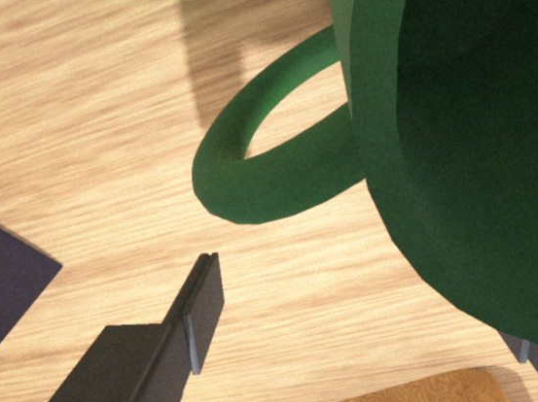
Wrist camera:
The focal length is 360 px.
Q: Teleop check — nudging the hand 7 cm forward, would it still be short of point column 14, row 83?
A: no
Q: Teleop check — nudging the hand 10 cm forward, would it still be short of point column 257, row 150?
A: no
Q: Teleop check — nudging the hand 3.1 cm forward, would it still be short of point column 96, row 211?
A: yes
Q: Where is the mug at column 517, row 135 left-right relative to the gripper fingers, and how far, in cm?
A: right 3.2 cm
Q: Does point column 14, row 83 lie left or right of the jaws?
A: left
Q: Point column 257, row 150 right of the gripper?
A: no
